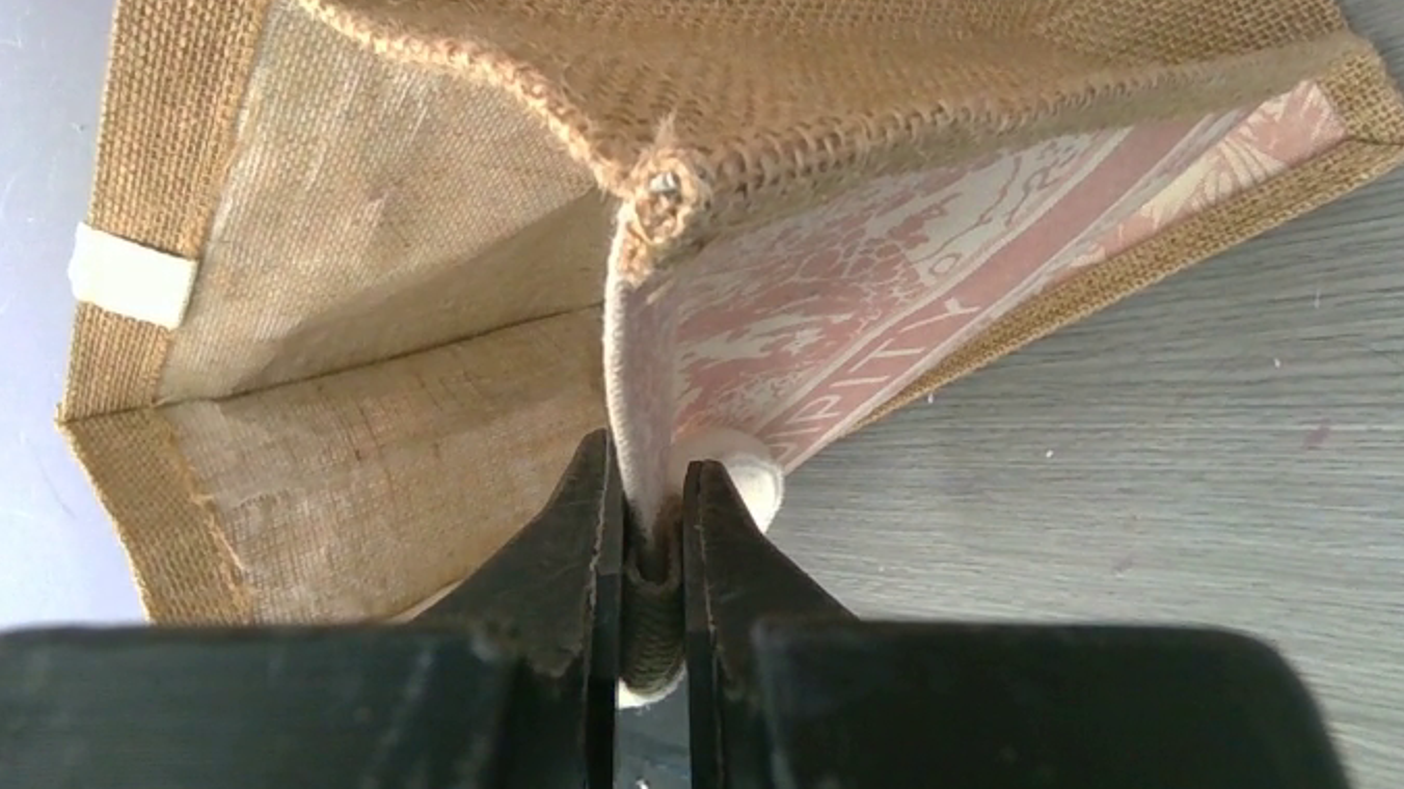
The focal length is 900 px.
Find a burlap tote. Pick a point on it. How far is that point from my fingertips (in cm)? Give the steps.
Where the fingertips would meet: pixel (663, 476), depth ~ 14.9 cm
Burlap tote: pixel (661, 154), depth ~ 7.8 cm
Ahead = object depth - fingertip depth = 7.8 - 14.9 = -7.1 cm
Right of the fingertips ~ 0.1 cm
Down from the fingertips ~ -3.6 cm
Straight-line distance = sqrt(ahead**2 + right**2 + down**2) = sqrt((-7.1)**2 + 0.1**2 + (-3.6)**2) = 8.0 cm
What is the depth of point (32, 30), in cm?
71.6
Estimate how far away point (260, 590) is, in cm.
31.7
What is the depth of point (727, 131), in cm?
8.4
